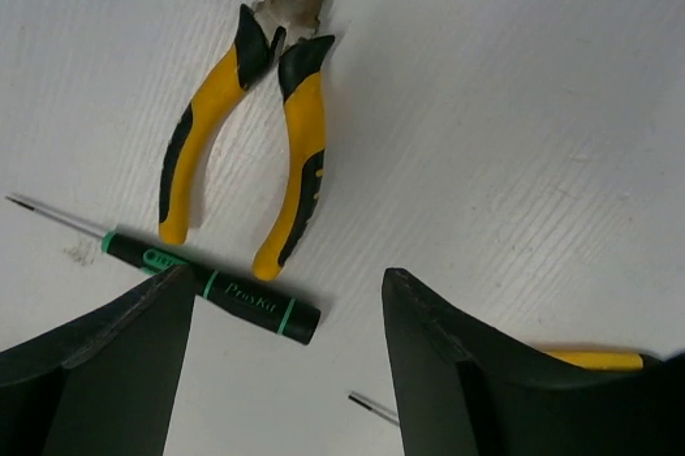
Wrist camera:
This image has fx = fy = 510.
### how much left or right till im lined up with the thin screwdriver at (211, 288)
Left 3.3cm.

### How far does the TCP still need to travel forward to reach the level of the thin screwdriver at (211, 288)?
Approximately 3.1cm.

